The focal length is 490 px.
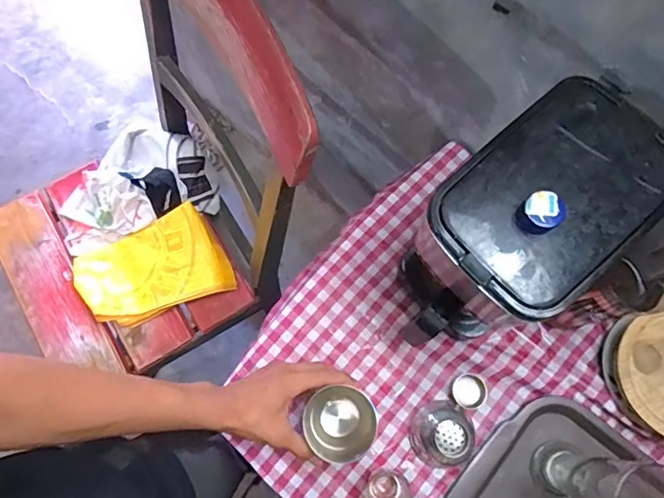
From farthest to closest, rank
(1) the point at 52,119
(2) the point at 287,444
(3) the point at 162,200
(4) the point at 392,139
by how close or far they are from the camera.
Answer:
(1) the point at 52,119 > (3) the point at 162,200 > (4) the point at 392,139 > (2) the point at 287,444

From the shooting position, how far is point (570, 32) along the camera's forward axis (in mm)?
423

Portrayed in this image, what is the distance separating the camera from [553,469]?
1.827ft

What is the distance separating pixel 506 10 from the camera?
0.453 meters

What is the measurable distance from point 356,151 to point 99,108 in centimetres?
87.8

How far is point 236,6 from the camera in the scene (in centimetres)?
51.7

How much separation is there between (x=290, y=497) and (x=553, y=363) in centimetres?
35.0

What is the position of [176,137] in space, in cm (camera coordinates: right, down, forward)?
(-29.1, -20.9, 90.8)

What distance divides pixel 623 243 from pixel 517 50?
22.3 cm

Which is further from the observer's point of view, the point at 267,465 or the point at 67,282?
the point at 67,282

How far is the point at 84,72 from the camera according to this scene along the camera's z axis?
4.758 ft

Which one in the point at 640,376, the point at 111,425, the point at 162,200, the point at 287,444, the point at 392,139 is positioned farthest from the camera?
the point at 162,200

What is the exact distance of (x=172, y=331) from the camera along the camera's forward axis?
0.851m

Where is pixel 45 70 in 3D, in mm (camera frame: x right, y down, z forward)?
(-861, -536, 1461)

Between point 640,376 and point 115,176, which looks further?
point 115,176

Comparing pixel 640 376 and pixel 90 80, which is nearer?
pixel 640 376

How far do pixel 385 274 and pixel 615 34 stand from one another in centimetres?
34.8

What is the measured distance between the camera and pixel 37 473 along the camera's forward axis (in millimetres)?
374

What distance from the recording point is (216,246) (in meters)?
0.875

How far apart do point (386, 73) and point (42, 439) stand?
57.4 centimetres

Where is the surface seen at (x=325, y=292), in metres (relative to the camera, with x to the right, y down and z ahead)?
(-0.009, 0.055, 0.615)

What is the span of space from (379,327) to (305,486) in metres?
0.203

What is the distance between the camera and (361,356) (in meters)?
0.598
